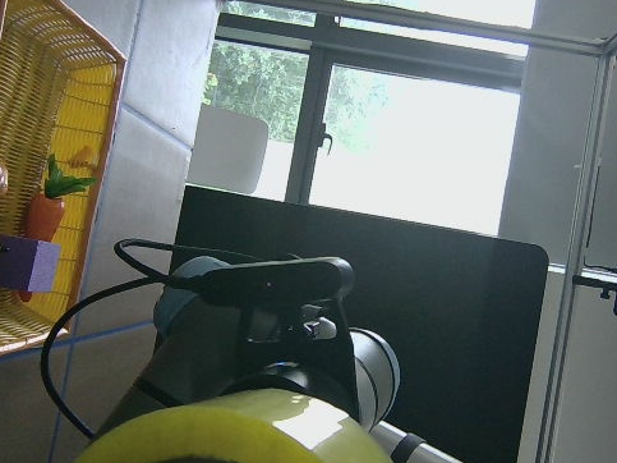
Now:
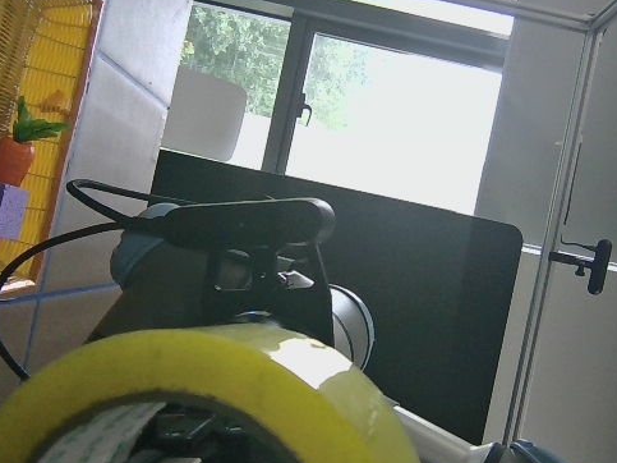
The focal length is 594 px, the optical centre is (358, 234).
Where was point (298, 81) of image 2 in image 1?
[318, 111]
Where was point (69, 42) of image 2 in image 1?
[95, 100]
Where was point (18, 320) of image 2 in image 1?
[53, 366]
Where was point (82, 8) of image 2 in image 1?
[106, 67]
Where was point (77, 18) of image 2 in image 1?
[102, 77]
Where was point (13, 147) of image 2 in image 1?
[45, 203]
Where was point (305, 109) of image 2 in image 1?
[326, 138]
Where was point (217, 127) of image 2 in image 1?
[241, 160]
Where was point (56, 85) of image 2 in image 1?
[84, 141]
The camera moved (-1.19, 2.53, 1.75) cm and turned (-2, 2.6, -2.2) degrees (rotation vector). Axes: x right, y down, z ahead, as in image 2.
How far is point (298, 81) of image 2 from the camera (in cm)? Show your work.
In image 1: (318, 111)
Lens distortion: small
With the camera's turn undone = (318, 111) rotated by (2, -2.6, 2.2) degrees = (296, 87)
Shift in y = 87 - 81 = 6 px, too small to triangulate
Depth by eye ≈ 289.8 cm
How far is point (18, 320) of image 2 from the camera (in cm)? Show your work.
In image 1: (53, 366)
Lens distortion: small
With the camera's turn undone = (53, 366) rotated by (2, -2.6, 2.2) degrees = (16, 335)
Shift in y = 335 - 320 = 15 px
Pixels from centre = 335 - 234 = 101 px
Depth = (focal length · move down - pixels from centre · move ahead) / shift = (594 · 2.53 - 101 · 1.75) / 15 = (1502.82 - 176.75) / 15 = 1326.07 / 15 = 88.4 cm
